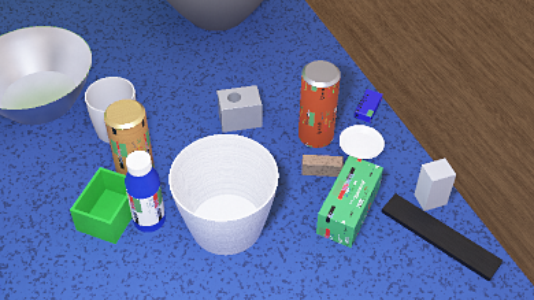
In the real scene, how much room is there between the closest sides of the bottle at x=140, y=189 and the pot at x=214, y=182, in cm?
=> 1.8
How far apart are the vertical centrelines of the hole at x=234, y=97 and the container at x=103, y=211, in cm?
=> 24.0
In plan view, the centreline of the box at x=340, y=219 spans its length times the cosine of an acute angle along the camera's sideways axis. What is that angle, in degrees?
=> 64
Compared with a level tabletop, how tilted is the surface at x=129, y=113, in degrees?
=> 0
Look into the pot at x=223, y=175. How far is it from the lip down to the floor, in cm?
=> 10.3
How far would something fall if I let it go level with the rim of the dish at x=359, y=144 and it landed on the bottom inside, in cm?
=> 0.8
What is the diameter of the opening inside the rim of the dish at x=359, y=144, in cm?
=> 6.4
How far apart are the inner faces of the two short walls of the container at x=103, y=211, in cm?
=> 6.8
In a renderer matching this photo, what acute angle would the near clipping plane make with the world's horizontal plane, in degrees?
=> 40
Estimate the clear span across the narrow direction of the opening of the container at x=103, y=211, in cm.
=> 5.2
